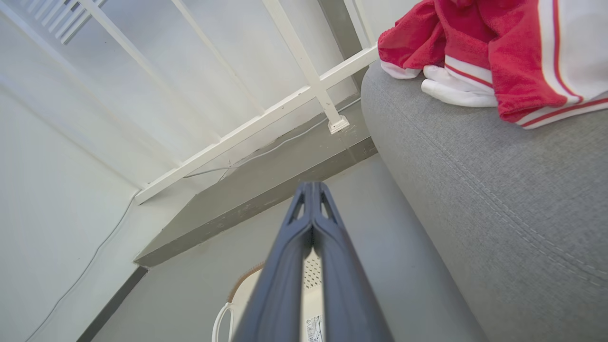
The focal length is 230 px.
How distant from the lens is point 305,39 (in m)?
0.92

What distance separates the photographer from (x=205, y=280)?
784mm

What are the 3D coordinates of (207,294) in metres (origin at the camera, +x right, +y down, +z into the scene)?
(-0.305, 0.399, 0.737)

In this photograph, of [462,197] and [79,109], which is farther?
[79,109]

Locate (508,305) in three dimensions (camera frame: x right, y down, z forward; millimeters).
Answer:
(178, 117, 191)

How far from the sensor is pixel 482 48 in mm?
210

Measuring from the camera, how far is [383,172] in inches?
27.37

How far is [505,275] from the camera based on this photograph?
18.5 centimetres

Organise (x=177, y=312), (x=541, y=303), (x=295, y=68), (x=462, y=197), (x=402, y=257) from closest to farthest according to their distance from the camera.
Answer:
1. (x=541, y=303)
2. (x=462, y=197)
3. (x=402, y=257)
4. (x=177, y=312)
5. (x=295, y=68)

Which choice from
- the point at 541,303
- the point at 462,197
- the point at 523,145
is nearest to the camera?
the point at 541,303

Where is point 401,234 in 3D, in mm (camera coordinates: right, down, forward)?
(232, 151, 543)

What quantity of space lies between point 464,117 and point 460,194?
0.272 feet

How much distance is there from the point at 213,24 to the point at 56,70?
1.791 ft

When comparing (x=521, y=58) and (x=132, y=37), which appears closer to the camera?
(x=521, y=58)

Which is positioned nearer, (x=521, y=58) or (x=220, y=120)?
(x=521, y=58)

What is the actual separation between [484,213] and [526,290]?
6.4 centimetres

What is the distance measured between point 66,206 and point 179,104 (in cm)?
56.8

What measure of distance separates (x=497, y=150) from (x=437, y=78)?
0.11 meters

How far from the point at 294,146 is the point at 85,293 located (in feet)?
3.31

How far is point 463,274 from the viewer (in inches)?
10.12

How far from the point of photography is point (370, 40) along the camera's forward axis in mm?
697

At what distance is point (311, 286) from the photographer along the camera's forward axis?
52.9 centimetres

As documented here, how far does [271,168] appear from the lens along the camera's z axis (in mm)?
909
